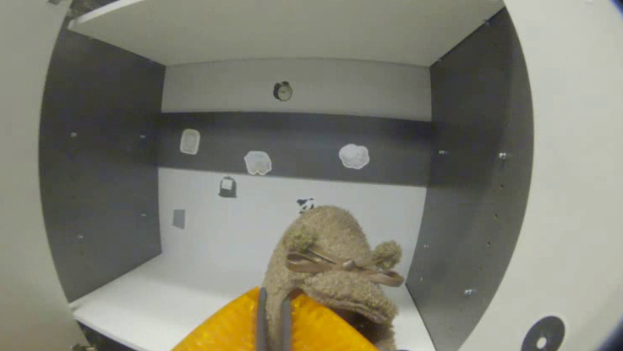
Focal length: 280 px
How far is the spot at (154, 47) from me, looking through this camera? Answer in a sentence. It's 33.6 cm away.
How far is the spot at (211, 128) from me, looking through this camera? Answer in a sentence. It's 45.7 cm away.
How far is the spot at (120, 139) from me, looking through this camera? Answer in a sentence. It's 35.1 cm away.
